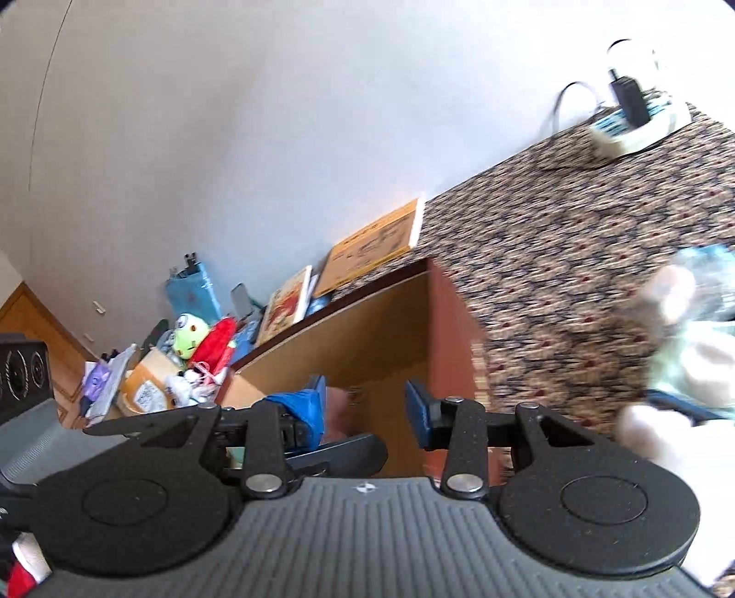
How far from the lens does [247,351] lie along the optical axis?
80.4 centimetres

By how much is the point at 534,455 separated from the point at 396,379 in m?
0.331

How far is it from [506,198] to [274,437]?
53.7cm

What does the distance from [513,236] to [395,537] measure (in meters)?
0.445

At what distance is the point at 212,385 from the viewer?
763 millimetres

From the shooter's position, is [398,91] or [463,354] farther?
[398,91]

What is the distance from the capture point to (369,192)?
2.415ft

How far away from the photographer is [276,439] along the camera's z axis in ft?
0.240

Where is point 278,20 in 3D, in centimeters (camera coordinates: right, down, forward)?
(-18.0, -55.8, 50.2)

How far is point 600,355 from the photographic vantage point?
235mm

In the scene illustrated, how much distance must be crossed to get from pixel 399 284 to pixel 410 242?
0.925 ft

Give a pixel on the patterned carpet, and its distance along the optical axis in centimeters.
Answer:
(574, 230), 35.1 centimeters

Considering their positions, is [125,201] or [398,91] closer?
[398,91]

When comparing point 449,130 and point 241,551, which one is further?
point 449,130

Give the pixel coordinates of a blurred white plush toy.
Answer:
[680, 322]

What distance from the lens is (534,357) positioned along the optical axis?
0.935ft

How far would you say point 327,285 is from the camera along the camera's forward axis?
0.719 m

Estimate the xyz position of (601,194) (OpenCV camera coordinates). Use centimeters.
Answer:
(30.1, -13.5, 35.4)

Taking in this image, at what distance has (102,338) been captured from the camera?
1.626 meters
